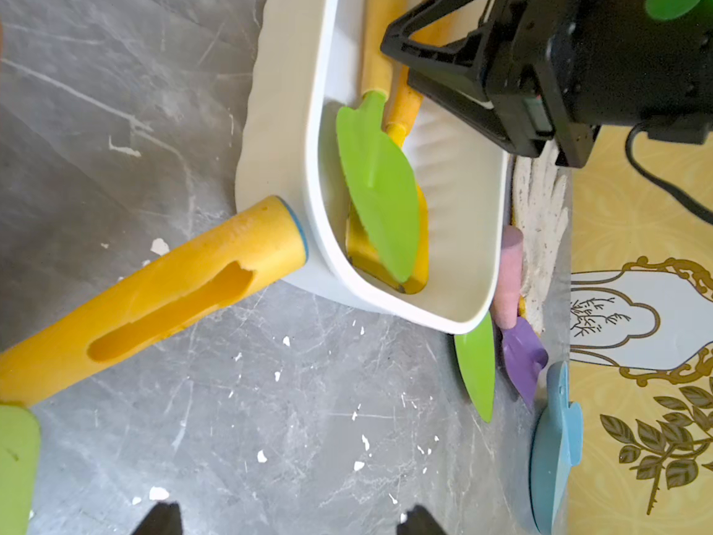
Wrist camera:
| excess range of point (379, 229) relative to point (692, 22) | 6.8 centimetres |
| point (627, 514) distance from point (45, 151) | 76.0 centimetres |
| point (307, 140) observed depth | 14.4 centimetres |
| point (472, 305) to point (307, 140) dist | 14.3 centimetres |
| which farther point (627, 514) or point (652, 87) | point (627, 514) |
